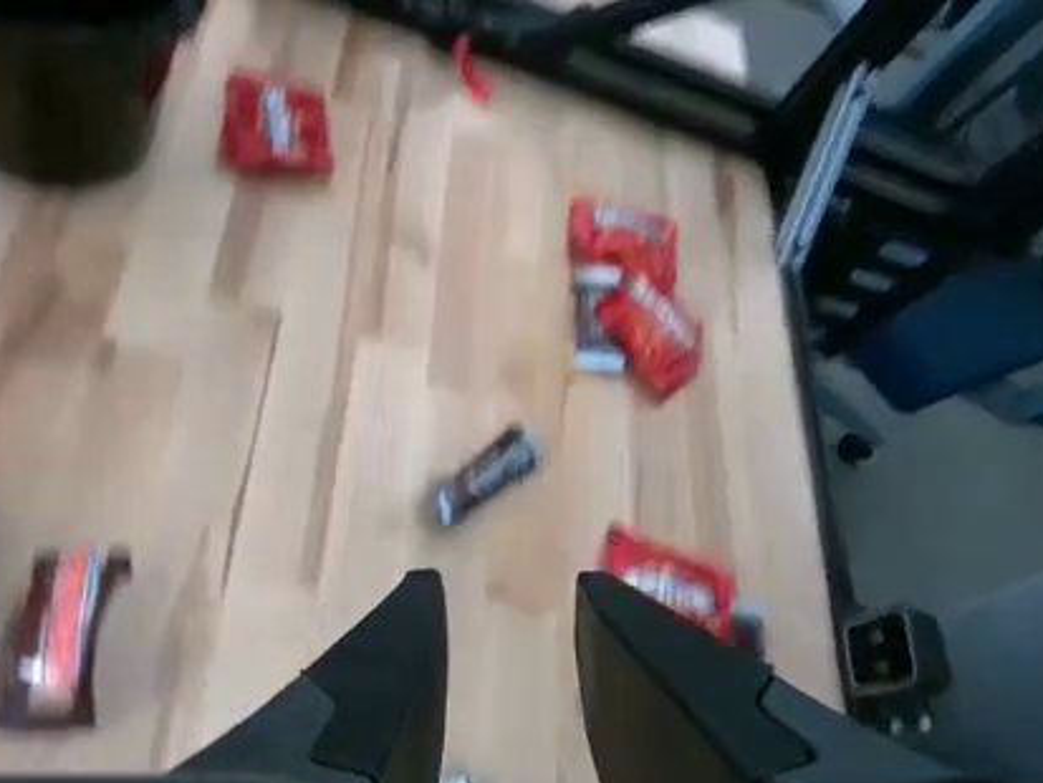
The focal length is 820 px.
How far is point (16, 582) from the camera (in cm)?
35.6
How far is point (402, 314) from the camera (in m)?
0.492
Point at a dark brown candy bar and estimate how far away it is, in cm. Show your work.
Position in the image: (46, 680)
Endpoints: (39, 728), (83, 549)
Span in pixels = √((83 - 39)² + (728 - 549)²) = 184 px
True span ≈ 7.4 cm
Depth = focal length × true span / span in pixels = 820 × 7.4 / 184 = 33.0 cm
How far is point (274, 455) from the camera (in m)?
0.424
